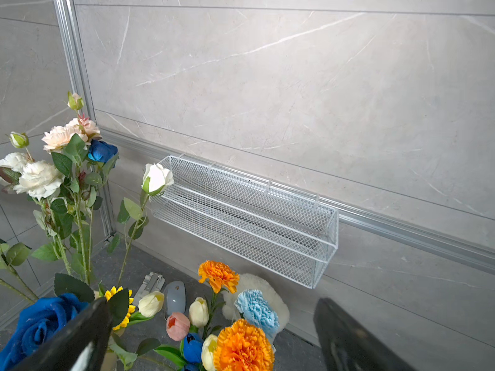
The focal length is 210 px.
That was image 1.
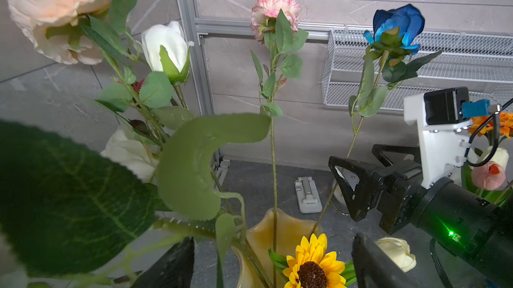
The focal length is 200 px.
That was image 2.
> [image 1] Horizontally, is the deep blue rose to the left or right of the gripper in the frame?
Left
